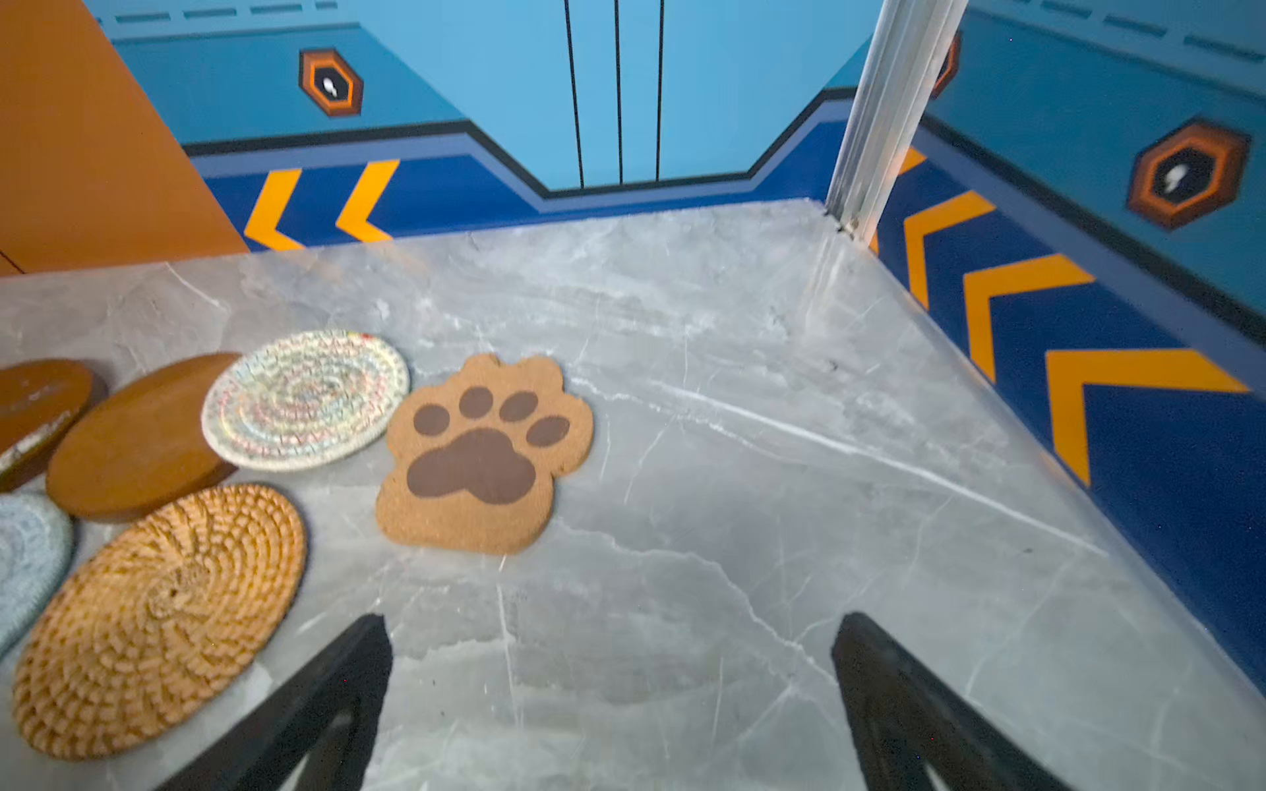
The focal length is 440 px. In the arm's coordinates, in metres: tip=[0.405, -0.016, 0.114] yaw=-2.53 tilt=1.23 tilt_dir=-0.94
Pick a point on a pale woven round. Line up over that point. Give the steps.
Pale woven round: pixel (165, 614)
Going straight down, the gripper lands at: (622, 723)
Error right in the picture ≈ -0.201 m
Error up in the picture ≈ 0.039 m
Picture right, in the arm's axes = (cos(yaw), sin(yaw)) = (cos(-2.53), sin(-2.53)) = (-0.819, -0.574)
Picture up, in the arm's axes = (-sin(yaw), cos(yaw)) = (0.574, -0.819)
Move = error right * picture right + error up * picture up = -0.201 * (-0.819, -0.574) + 0.039 * (0.574, -0.819) = (0.187, 0.083) m
New position = tip + move = (0.405, -0.016) + (0.187, 0.083) = (0.592, 0.067) m
Distance to move = sqrt(0.187^2 + 0.083^2) = 0.205 m
Lined up already (within 0.02 m)? 0.205 >= 0.02, so no
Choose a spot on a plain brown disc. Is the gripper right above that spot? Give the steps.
Plain brown disc: pixel (134, 457)
Going straight down, the gripper lands at: (622, 723)
Error right in the picture ≈ -0.268 m
Error up in the picture ≈ 0.114 m
Picture right, in the arm's axes = (cos(yaw), sin(yaw)) = (cos(-2.53), sin(-2.53)) = (-0.819, -0.574)
Picture up, in the arm's axes = (-sin(yaw), cos(yaw)) = (0.574, -0.819)
Move = error right * picture right + error up * picture up = -0.268 * (-0.819, -0.574) + 0.114 * (0.574, -0.819) = (0.285, 0.060) m
New position = tip + move = (0.405, -0.016) + (0.285, 0.060) = (0.690, 0.044) m
Distance to move = sqrt(0.285^2 + 0.060^2) = 0.291 m
Lined up (within 0.02 m)? 0.291 >= 0.02, so no
